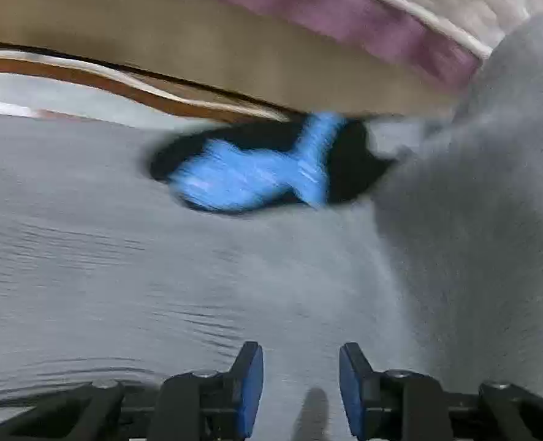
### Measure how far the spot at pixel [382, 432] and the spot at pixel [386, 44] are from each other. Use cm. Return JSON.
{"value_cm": 35}

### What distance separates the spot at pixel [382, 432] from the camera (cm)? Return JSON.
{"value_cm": 10}

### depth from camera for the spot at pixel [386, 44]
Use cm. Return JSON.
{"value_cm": 37}

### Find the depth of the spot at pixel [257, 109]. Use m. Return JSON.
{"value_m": 0.42}

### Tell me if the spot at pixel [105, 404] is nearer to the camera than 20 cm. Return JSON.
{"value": true}

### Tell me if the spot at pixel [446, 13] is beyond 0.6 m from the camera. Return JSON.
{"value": false}

